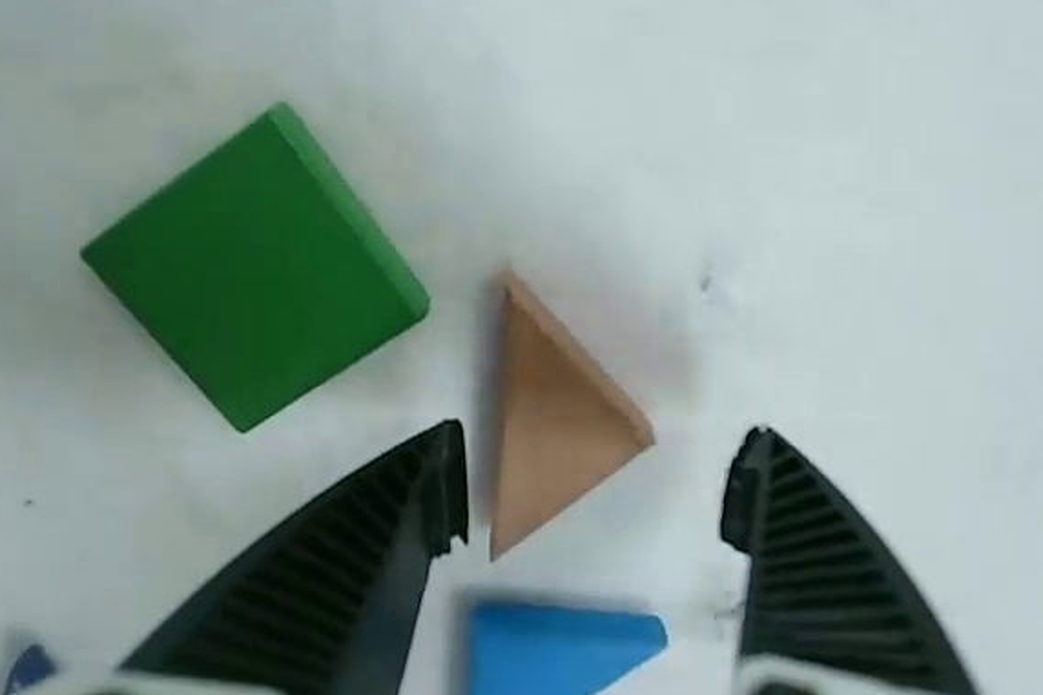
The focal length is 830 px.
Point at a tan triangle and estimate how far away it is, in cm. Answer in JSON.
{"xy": [557, 418], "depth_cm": 13.9}
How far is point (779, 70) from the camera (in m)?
0.124
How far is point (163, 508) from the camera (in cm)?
14.9
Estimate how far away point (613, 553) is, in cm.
15.8
